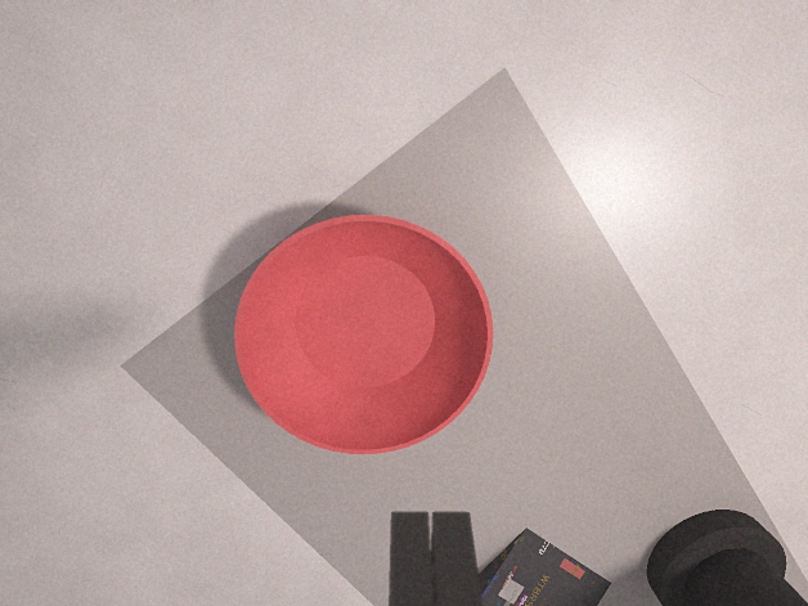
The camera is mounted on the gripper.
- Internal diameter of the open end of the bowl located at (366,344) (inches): 4.9
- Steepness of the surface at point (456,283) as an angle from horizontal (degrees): 51
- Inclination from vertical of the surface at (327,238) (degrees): 38
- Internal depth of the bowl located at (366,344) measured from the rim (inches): 1.1
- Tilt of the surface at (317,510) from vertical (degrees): 90
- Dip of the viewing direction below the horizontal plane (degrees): 71
